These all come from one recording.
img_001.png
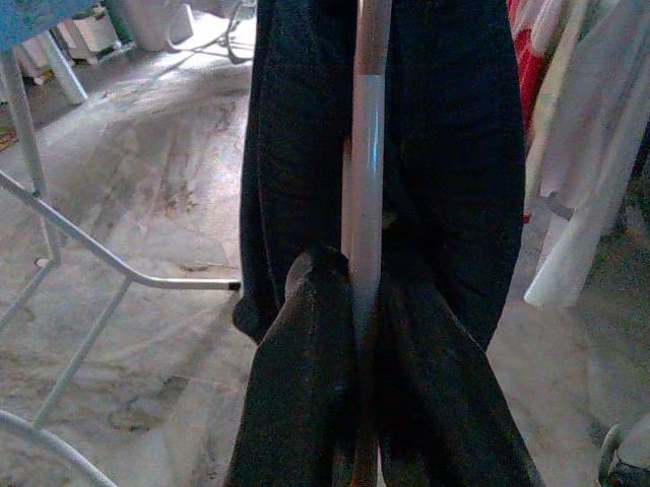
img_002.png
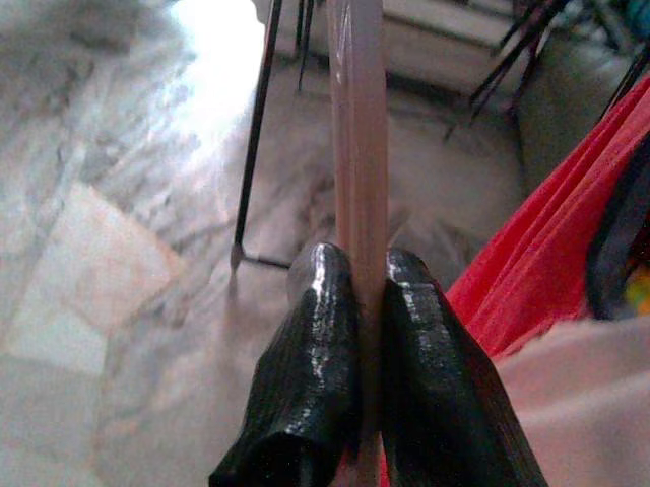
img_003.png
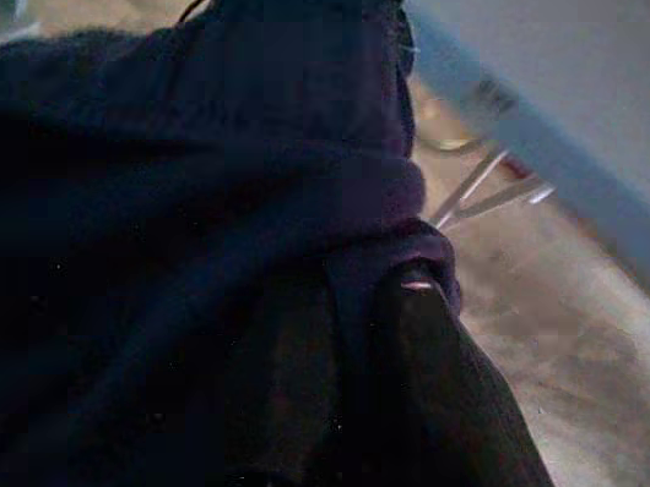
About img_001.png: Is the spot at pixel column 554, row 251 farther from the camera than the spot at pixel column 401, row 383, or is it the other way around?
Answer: Of the spot at pixel column 554, row 251 and the spot at pixel column 401, row 383, the one farther from the camera is the spot at pixel column 554, row 251.
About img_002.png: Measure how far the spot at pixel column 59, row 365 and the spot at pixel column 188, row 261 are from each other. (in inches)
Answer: The actual distance between the spot at pixel column 59, row 365 and the spot at pixel column 188, row 261 is close to 11.2 inches.
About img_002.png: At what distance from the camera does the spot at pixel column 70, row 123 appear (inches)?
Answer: The picture puts the spot at pixel column 70, row 123 at a depth of 38.5 inches.
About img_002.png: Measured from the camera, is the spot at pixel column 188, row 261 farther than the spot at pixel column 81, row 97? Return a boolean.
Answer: false
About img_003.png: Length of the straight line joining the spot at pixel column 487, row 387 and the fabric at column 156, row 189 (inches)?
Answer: Straight-line distance, the spot at pixel column 487, row 387 to the fabric at column 156, row 189: 2.3 inches.
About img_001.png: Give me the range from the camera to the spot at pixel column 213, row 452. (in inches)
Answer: The depth of the spot at pixel column 213, row 452 is 29.7 inches.
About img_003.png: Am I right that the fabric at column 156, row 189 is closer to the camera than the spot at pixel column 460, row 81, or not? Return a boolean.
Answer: true
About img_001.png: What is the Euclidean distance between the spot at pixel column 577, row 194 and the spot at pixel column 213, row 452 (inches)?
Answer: The 3D distance between the spot at pixel column 577, row 194 and the spot at pixel column 213, row 452 comes to 31.8 inches.
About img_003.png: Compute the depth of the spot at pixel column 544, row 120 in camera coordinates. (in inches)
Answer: The spot at pixel column 544, row 120 lies at roughly 13.3 inches from the camera.
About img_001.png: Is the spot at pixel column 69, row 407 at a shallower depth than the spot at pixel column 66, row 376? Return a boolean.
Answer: false
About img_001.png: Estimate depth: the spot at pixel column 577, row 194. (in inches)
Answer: The distance from the camera to the spot at pixel column 577, row 194 is 28.7 inches.
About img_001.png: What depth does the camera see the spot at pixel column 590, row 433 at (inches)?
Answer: The distance between the lens and the spot at pixel column 590, row 433 is 28.9 inches.
